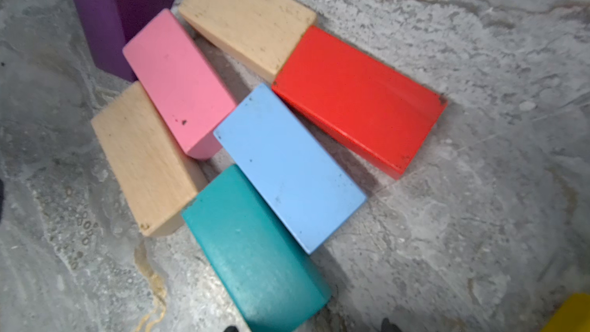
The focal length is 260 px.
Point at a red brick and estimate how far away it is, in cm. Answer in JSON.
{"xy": [359, 96], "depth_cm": 9.7}
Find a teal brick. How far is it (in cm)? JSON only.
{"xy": [253, 254], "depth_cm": 9.4}
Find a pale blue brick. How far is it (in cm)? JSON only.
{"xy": [291, 166], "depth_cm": 9.8}
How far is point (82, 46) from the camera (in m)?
0.140
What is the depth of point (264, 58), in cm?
10.6
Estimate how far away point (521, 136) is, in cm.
10.0
